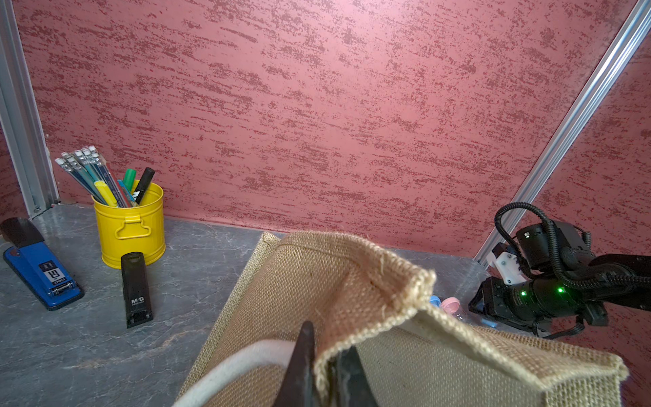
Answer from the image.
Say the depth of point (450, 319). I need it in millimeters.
It's roughly 81 millimeters from the lens.

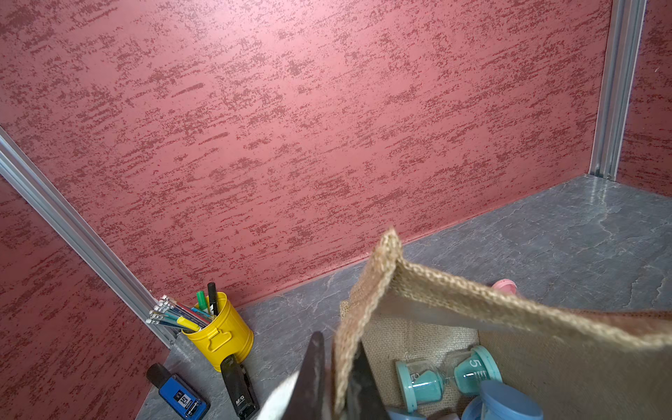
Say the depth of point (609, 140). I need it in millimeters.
It's roughly 553 millimeters from the lens.

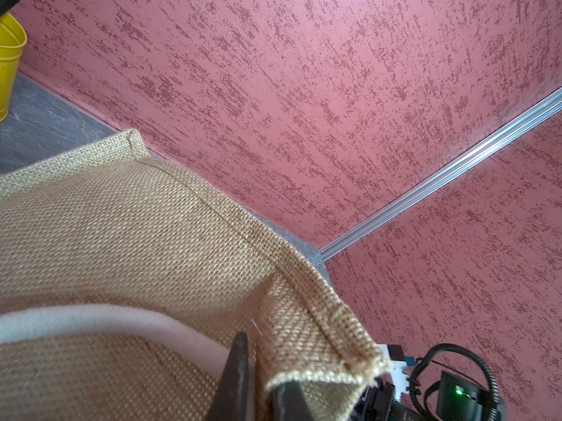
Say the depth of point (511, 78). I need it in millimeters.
It's roughly 629 millimeters from the lens.

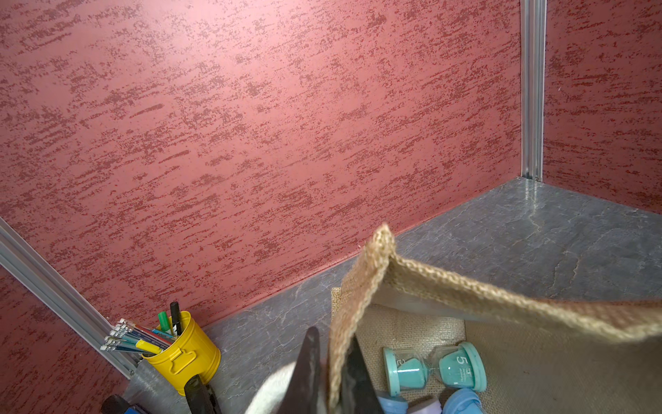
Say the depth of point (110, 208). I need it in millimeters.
It's roughly 487 millimeters from the lens.

